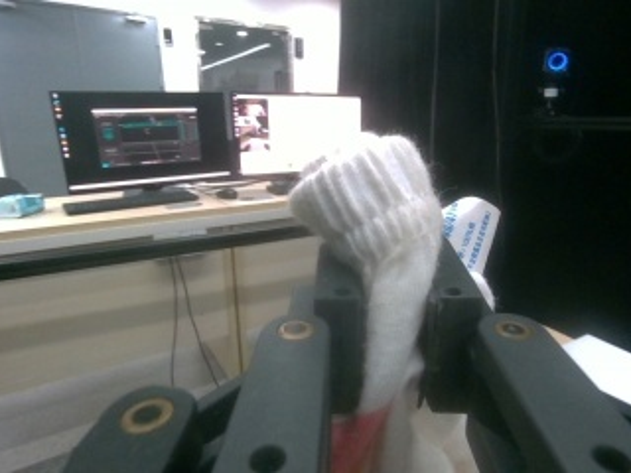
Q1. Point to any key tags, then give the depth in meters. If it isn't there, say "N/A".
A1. N/A

Q2. Point to any cloth. If it isn't there, say "N/A".
A2. x=369, y=211

Q3. I want to know how far the spot at pixel x=342, y=420 is from the spot at pixel x=399, y=326. (Unit: meters) Reply in plain English.
A3. The spot at pixel x=342, y=420 and the spot at pixel x=399, y=326 are 0.02 m apart.

